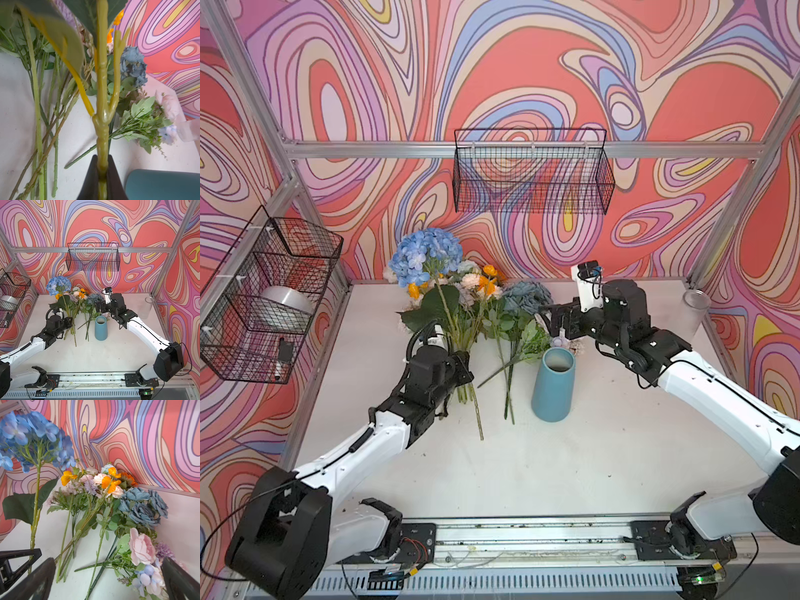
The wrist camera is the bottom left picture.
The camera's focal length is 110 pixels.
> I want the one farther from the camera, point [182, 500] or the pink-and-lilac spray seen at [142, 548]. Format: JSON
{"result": "point [182, 500]"}
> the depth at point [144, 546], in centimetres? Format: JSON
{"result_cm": 21.4}
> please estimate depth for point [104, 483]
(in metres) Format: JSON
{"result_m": 0.396}
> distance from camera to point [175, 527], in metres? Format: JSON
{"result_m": 0.353}
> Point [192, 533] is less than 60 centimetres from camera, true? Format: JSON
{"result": true}
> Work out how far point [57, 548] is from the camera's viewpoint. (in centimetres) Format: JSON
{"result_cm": 44.9}
